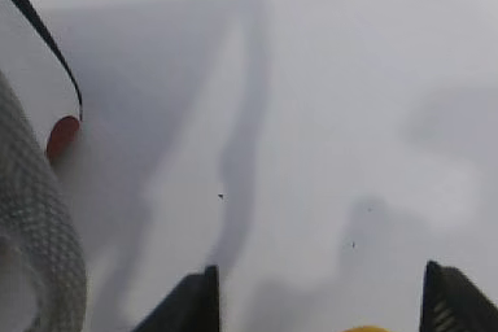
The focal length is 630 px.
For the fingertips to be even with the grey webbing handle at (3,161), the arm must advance 1 inch.
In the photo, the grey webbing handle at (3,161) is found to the left of the gripper.
